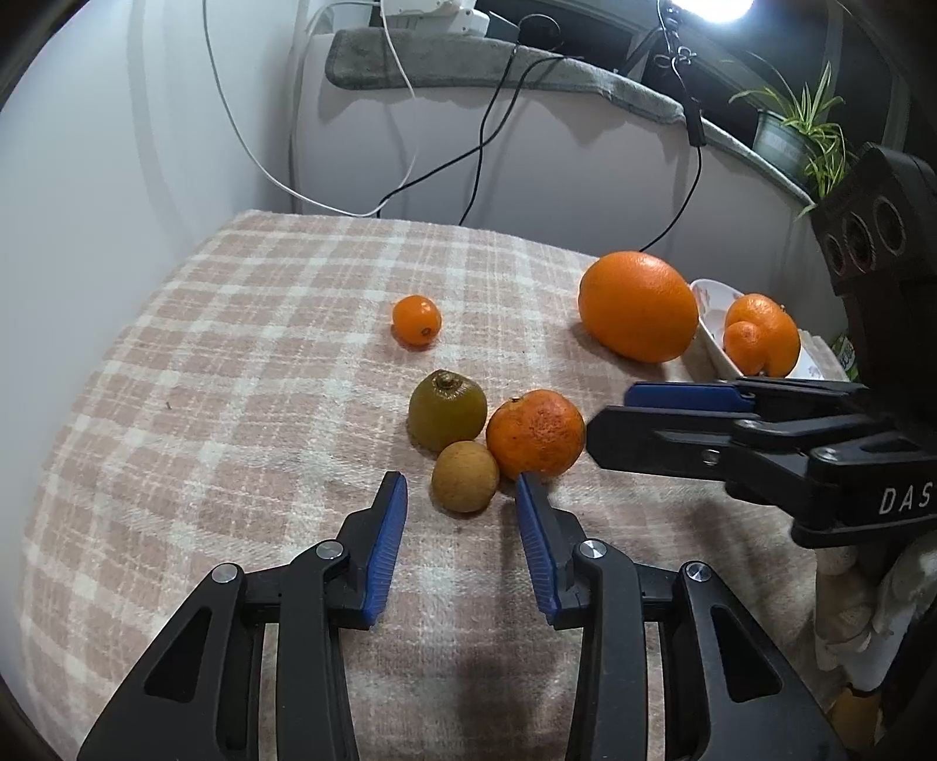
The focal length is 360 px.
Quick check: is the tiny mandarin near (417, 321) less than 4 cm wide?
a: Yes
b: No

a

Camera directions only: what left/right, up/down and forward/back move takes the greenish-brown fruit near (447, 403) to the tiny mandarin near (417, 321)?
a: left: 1.6 cm, up: 3.9 cm and forward: 4.2 cm
b: left: 1.6 cm, down: 3.9 cm and forward: 4.2 cm

a

Robot gripper fingers open to 1.3 cm: is the greenish-brown fruit near (447, 403) narrow enough to fit between them?
a: Yes
b: No

b

